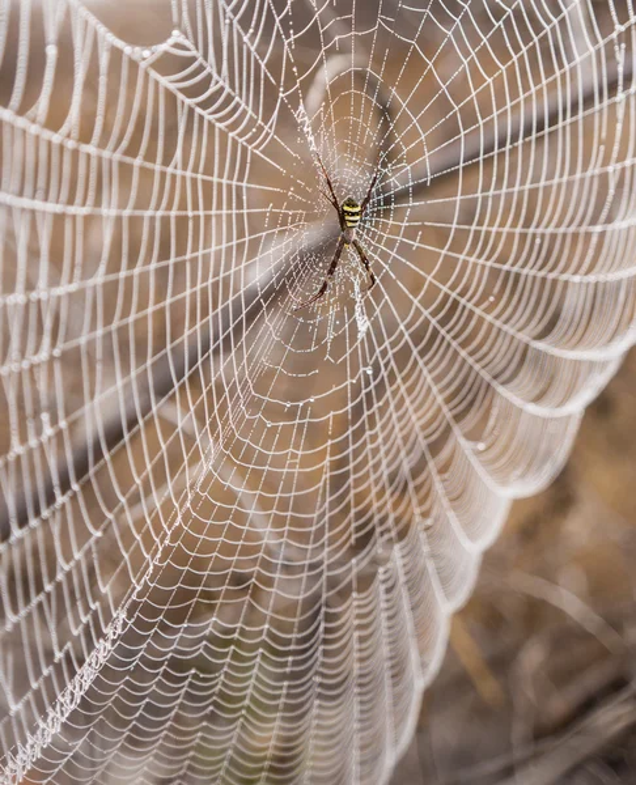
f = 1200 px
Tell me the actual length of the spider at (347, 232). approximately 4.2 cm
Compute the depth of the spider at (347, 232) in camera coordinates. approximately 35.5 cm
